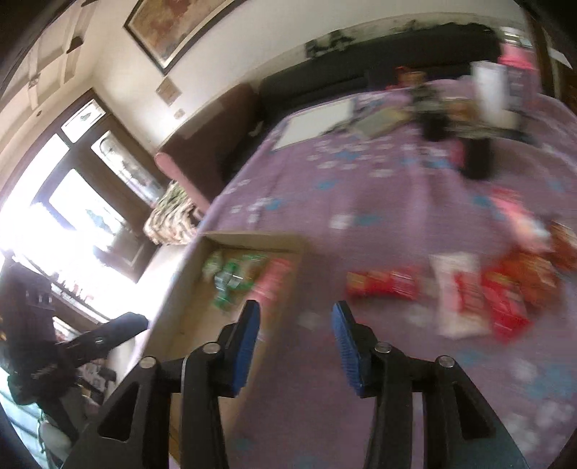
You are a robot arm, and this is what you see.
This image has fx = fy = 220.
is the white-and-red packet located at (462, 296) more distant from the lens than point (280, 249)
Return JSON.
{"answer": false}
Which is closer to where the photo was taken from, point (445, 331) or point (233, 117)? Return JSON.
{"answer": "point (445, 331)"}
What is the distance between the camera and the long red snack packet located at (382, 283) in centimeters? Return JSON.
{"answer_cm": 18.3}
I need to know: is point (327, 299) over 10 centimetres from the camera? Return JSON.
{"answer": true}
